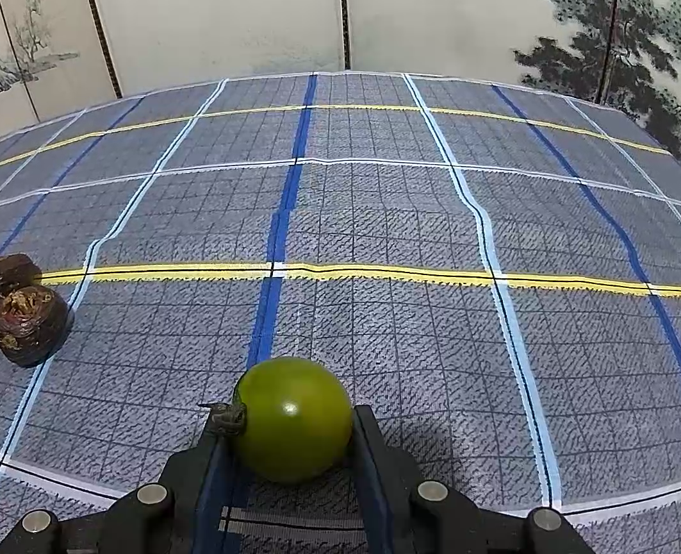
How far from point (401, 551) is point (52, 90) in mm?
1198

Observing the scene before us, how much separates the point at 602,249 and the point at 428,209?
10.9 cm

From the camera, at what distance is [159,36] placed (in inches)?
24.63

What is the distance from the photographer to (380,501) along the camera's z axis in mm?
73

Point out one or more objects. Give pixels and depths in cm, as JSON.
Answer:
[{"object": "green tomato", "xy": [293, 418], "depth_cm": 9.4}]

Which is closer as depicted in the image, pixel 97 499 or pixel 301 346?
pixel 97 499

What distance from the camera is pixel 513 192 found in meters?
0.230

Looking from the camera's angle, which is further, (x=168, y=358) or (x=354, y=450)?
(x=168, y=358)

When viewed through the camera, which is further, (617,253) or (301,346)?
(617,253)

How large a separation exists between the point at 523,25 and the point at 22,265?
772mm

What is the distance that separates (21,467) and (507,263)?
0.235 metres

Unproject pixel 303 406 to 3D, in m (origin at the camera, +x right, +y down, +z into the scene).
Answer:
(-0.009, 0.033, 0.096)

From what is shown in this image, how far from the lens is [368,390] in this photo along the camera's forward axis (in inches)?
5.30

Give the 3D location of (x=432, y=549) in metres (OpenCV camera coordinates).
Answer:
(0.020, 0.051, 0.061)

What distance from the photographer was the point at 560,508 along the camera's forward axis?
0.100 metres

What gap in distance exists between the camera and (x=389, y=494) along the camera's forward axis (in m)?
0.075

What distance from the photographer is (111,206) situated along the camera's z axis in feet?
0.749

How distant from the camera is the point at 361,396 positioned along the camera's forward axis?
133mm
